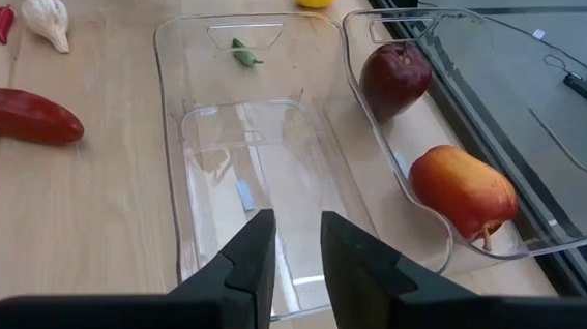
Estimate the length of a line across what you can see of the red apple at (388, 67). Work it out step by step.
Actual span ≈ 6.8 cm
Edges: (377, 48), (410, 104)
Apparent span = √((410 - 377)² + (104 - 48)²) = 65 px
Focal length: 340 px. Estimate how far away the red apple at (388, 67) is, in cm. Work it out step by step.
Distance from the camera = focal length × actual span / apparent span = 340 × 6.8 / 65 = 35.6 cm
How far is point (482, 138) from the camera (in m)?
0.390
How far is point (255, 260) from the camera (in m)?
0.072
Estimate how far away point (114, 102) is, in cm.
36.6
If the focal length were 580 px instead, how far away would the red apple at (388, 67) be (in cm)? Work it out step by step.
Distance from the camera = focal length × actual span / apparent span = 580 × 6.8 / 65 = 60.7 cm
